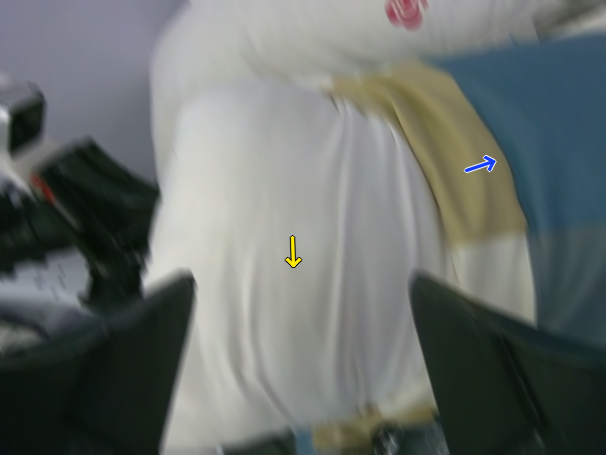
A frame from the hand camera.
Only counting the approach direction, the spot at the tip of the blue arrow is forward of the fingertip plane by 9.6cm.
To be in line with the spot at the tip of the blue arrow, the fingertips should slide 11.6cm right.
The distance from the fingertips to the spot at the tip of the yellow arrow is 5.7cm.
